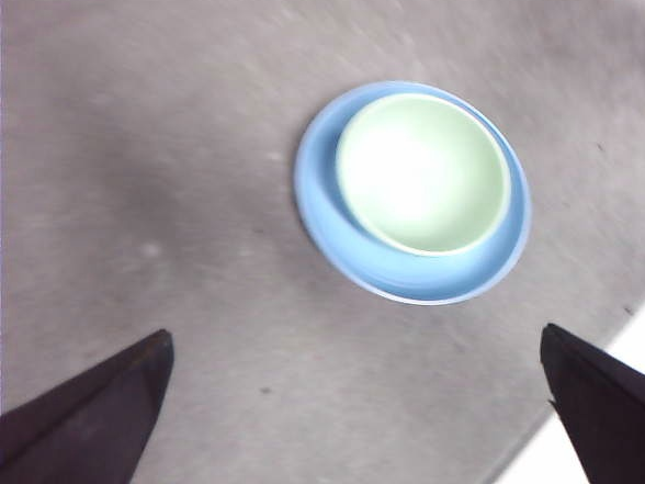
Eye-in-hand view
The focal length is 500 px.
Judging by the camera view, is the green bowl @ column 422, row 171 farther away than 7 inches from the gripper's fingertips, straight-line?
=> Yes.
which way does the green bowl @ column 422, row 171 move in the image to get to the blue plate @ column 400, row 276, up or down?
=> Down.
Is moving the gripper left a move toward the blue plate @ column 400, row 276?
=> No.
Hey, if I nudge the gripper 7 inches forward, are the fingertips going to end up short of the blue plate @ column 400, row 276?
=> Yes.
